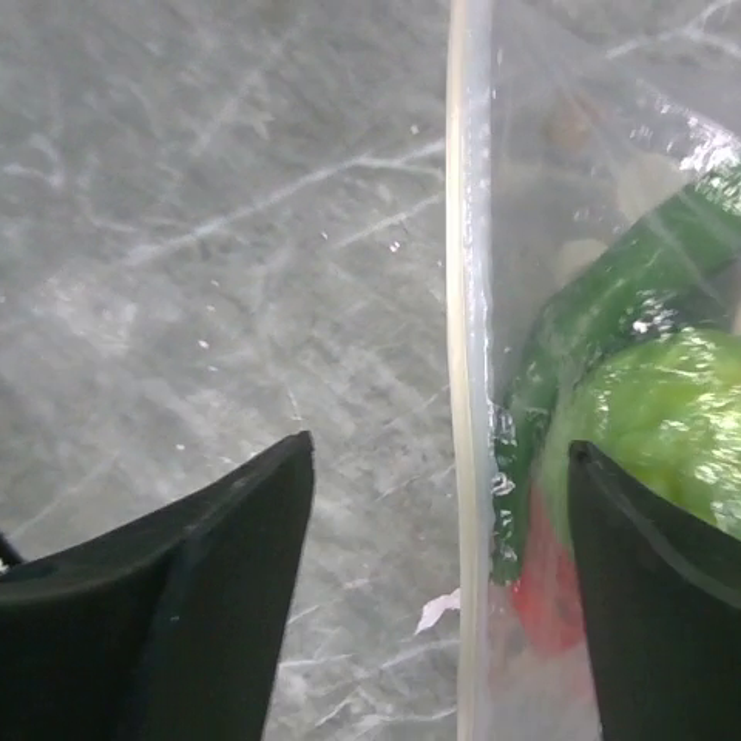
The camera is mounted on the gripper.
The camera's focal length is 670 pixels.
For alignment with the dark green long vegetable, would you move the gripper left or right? right
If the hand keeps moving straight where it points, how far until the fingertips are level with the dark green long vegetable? 6.4 cm
